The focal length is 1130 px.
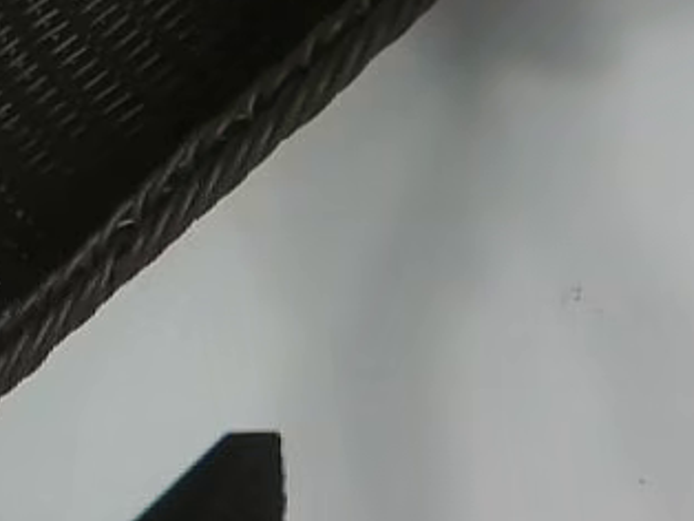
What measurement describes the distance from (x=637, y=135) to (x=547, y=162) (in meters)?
0.03

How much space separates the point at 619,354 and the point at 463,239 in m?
0.06

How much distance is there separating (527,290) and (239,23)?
11.4 centimetres

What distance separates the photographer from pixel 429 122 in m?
0.33

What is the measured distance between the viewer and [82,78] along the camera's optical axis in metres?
0.36

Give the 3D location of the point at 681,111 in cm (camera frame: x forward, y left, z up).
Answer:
(29.6, -9.0, 4.0)

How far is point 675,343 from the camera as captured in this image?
1.003ft

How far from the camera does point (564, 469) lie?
1.063 feet

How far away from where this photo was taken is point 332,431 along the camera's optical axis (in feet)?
1.16

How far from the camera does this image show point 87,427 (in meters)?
0.39

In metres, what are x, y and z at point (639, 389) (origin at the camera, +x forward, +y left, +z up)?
(0.312, -0.082, -0.036)

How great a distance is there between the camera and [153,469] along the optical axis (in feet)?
1.26

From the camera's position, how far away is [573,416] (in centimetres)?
32.1

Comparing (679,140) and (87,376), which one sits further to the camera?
(87,376)

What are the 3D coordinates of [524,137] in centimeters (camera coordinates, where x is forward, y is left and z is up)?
(31.6, -5.0, 3.5)

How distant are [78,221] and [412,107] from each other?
0.11m

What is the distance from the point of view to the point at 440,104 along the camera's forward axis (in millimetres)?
326

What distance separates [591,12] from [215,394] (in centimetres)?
16.8

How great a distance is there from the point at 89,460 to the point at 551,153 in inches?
7.43
